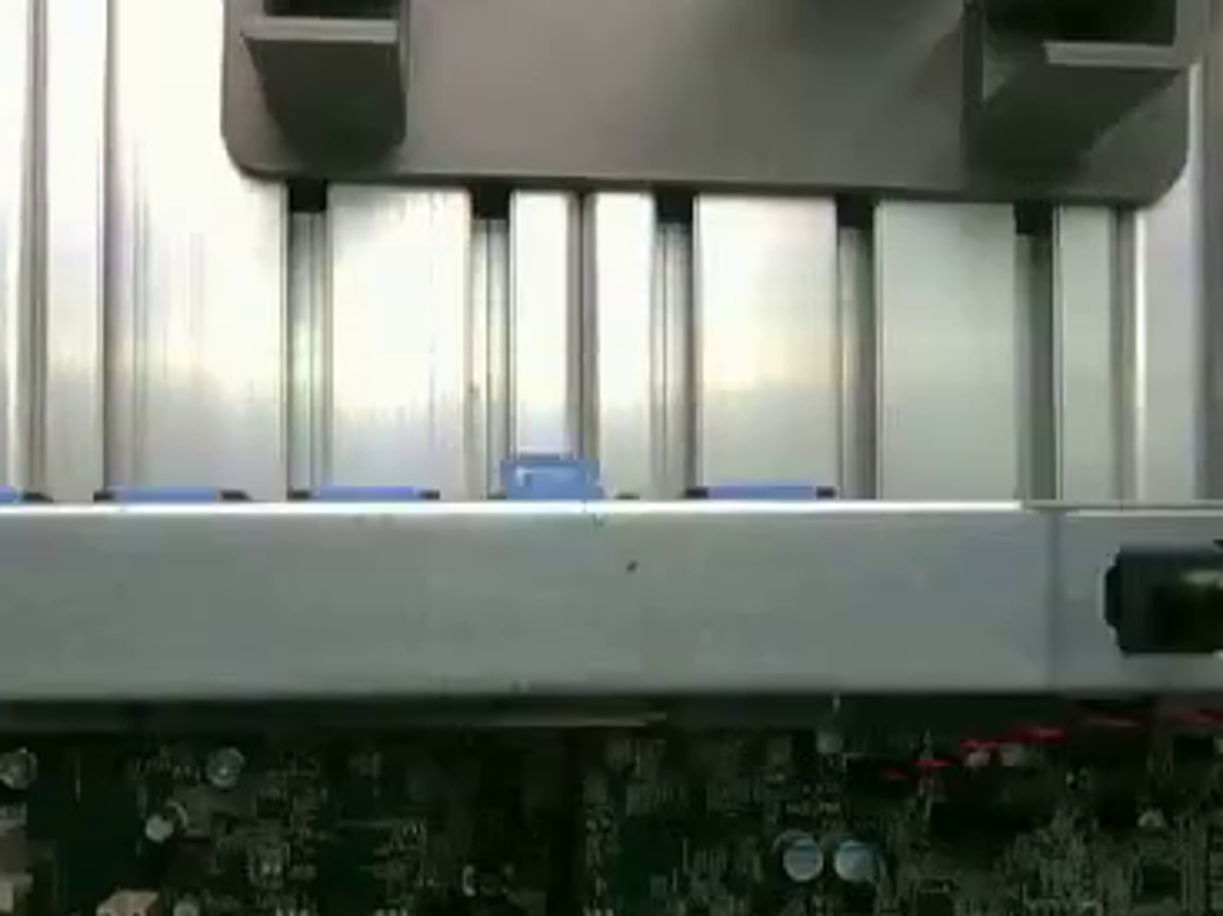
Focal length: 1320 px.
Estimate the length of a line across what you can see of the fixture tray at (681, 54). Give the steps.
Real size ≈ 18.4 cm
Edge pixels: (224, 13), (1201, 13)
Size in the image = 1201 - 224 = 977 px
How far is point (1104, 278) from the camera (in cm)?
28.6
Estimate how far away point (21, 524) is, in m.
0.11
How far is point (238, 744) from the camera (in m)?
0.26
